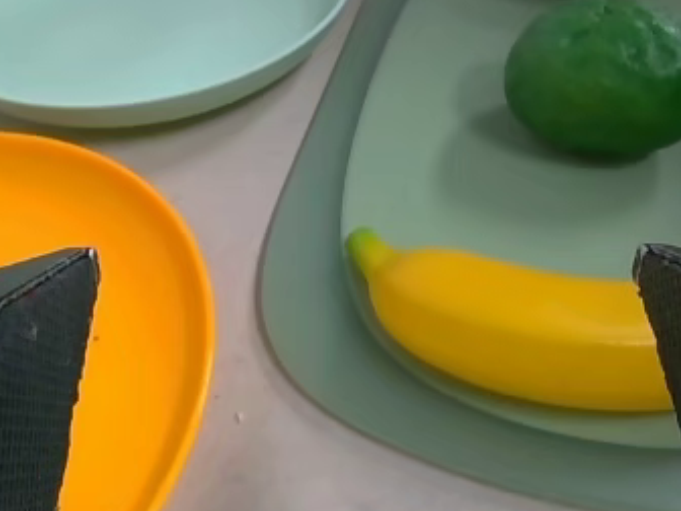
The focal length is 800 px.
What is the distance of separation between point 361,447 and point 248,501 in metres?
0.03

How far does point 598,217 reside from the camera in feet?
0.86

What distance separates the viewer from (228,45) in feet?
1.08

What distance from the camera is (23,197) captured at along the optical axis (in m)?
0.26

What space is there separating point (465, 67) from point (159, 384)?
0.18 metres

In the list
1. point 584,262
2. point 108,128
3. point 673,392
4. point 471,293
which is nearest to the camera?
point 673,392

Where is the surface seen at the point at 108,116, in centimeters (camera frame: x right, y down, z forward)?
(-8.3, -5.0, 28.0)

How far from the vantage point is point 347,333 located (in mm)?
233

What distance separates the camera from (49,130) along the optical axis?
29.7 centimetres

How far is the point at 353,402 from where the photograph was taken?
218 mm

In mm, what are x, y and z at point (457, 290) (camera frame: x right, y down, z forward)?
(29, 9, 206)

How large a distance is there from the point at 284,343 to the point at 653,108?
13.4cm

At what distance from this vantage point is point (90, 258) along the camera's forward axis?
0.10 meters

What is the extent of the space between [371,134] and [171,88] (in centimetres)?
8.4

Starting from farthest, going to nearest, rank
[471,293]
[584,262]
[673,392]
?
[584,262] → [471,293] → [673,392]

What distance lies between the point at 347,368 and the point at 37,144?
0.429 ft

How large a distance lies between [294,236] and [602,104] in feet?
0.34

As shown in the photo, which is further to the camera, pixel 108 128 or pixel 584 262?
pixel 108 128

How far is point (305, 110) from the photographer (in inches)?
11.89

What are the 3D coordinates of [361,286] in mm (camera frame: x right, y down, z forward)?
(6, 9, 239)

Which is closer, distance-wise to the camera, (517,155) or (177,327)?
(177,327)

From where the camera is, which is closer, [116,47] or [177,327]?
[177,327]

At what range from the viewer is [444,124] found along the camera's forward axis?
0.963ft
